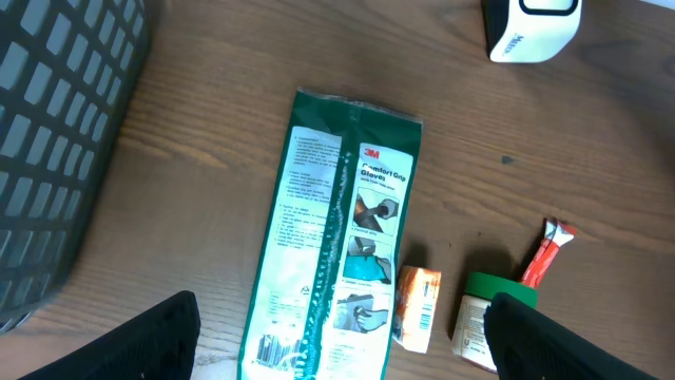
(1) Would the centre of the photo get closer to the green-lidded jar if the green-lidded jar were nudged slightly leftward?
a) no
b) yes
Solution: b
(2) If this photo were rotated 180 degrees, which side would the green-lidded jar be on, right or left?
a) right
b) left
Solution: b
